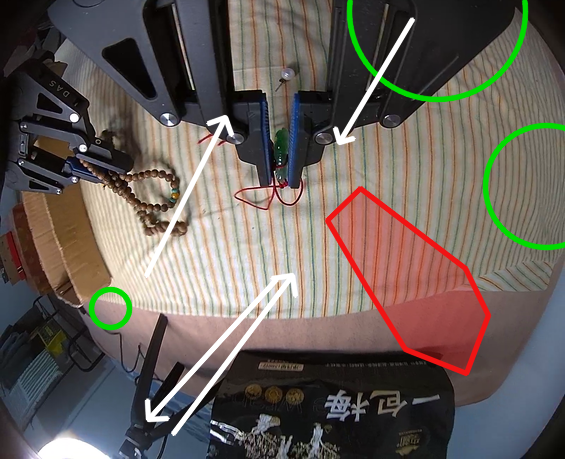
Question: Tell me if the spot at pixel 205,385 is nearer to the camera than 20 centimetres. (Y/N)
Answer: N

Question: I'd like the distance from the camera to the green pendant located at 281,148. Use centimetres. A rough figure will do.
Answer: 12

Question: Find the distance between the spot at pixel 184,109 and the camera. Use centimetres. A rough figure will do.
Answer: 7

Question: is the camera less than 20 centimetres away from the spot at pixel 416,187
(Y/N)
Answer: Y

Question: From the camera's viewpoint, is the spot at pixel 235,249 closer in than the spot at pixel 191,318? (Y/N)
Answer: Y

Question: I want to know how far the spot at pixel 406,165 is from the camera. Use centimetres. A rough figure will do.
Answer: 12

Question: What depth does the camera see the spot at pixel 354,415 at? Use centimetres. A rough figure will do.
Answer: 13

